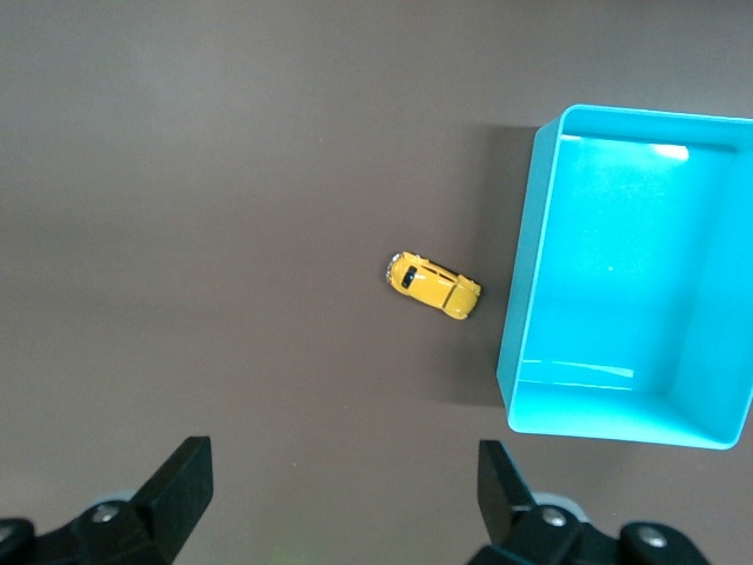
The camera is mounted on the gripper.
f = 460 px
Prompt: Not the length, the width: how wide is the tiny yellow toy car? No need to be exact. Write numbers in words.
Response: four centimetres

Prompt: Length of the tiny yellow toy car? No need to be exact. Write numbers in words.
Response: eleven centimetres

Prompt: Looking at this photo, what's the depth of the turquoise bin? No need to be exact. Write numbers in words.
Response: fifty-four centimetres

